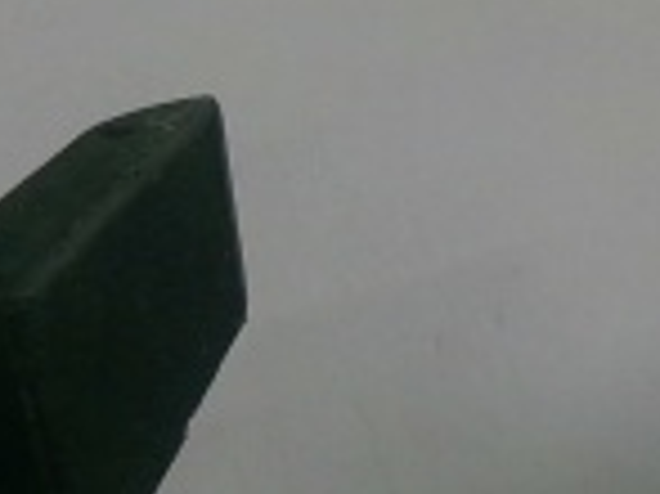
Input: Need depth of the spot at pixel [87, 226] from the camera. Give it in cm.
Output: 8.2
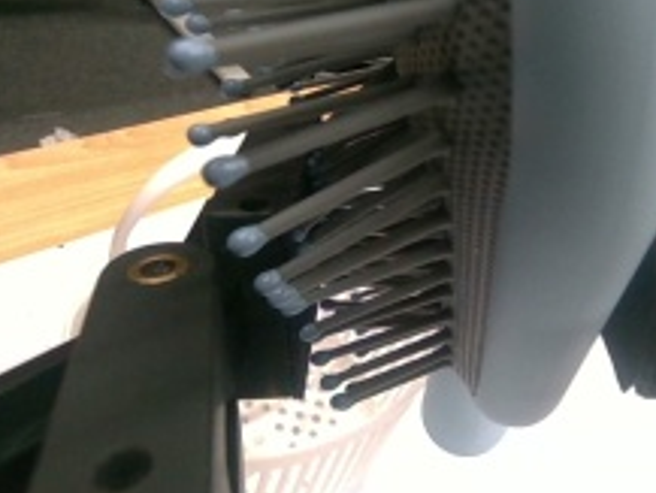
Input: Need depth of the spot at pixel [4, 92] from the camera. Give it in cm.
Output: 142.3
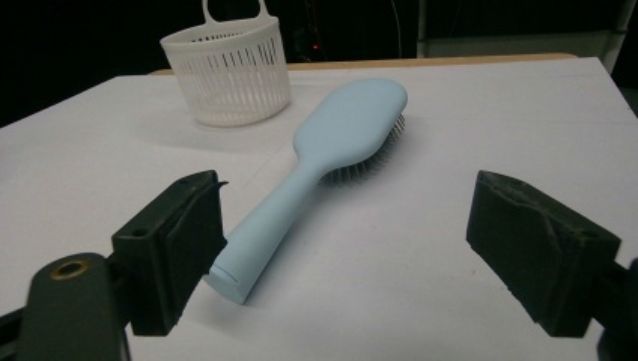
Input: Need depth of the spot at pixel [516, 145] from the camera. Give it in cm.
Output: 25.1
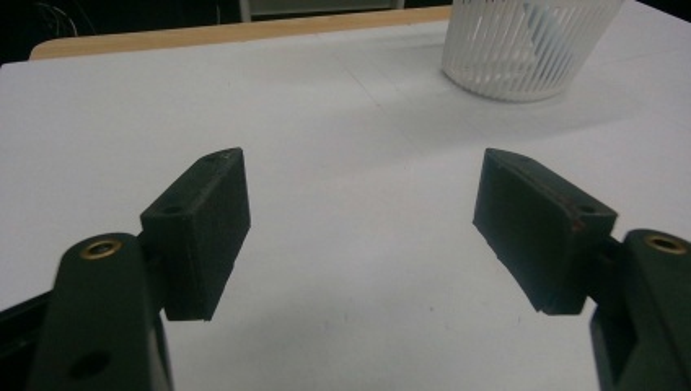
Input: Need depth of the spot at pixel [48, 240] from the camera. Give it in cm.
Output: 18.3
